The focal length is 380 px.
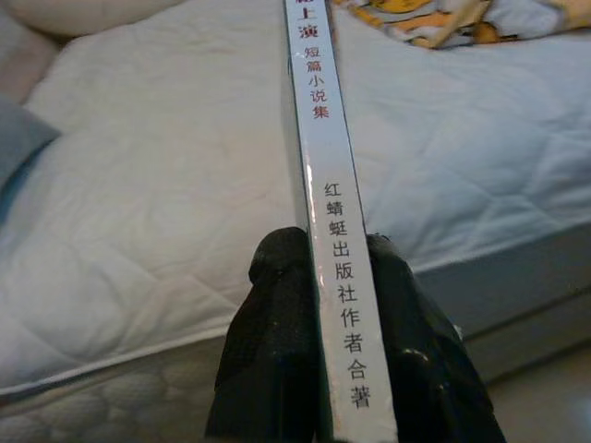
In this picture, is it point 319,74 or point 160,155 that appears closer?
point 319,74

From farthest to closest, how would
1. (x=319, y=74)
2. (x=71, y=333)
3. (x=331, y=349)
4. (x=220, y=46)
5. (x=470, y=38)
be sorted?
(x=220, y=46) → (x=470, y=38) → (x=71, y=333) → (x=319, y=74) → (x=331, y=349)

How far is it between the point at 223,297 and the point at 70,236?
0.691ft

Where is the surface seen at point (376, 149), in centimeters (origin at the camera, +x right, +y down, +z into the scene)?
(9.3, -8.7, 44.3)

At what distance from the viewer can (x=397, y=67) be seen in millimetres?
554

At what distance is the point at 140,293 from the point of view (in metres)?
0.397

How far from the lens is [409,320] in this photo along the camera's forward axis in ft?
0.204

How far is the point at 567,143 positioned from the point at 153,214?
0.483 meters

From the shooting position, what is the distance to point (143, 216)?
44.8cm

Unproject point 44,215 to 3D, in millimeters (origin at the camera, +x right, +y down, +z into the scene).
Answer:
(-328, -11, 488)

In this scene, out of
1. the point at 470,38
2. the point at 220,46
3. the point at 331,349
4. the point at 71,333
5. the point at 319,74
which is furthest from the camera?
the point at 220,46

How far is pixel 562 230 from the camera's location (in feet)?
1.434

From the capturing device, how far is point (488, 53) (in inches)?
20.47

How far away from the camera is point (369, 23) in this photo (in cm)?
70.0

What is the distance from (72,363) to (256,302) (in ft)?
1.367

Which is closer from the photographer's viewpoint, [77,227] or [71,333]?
[71,333]

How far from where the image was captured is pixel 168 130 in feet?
1.925

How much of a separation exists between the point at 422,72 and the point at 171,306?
452mm

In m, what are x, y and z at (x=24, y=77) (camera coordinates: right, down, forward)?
(-0.653, -0.351, 0.900)

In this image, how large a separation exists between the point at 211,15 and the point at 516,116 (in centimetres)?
84.5

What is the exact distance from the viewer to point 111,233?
440 millimetres

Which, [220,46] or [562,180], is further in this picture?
[220,46]

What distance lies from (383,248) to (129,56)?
39.90 inches
